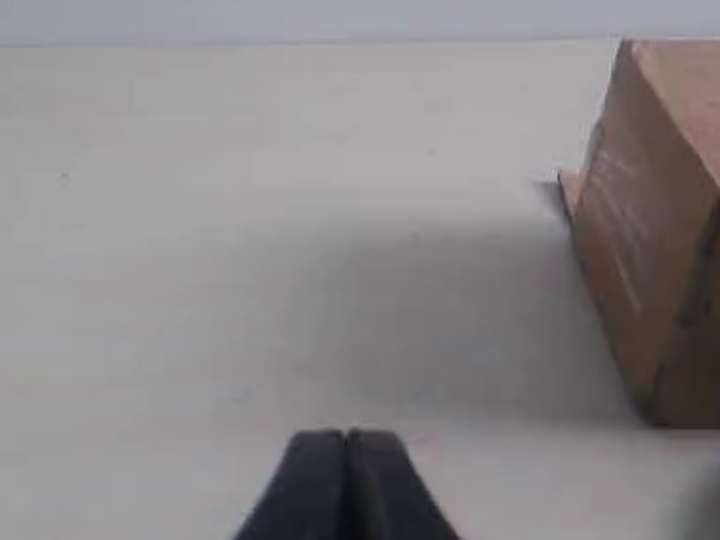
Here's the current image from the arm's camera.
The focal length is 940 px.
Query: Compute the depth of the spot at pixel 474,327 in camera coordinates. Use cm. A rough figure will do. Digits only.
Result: 42
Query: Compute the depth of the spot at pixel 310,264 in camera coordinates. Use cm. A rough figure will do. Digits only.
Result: 45
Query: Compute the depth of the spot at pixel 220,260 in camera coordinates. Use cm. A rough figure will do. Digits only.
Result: 46
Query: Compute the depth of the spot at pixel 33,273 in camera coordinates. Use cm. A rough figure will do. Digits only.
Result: 44
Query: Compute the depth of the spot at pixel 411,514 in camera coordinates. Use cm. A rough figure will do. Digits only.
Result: 9
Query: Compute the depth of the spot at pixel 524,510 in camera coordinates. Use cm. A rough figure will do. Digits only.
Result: 34
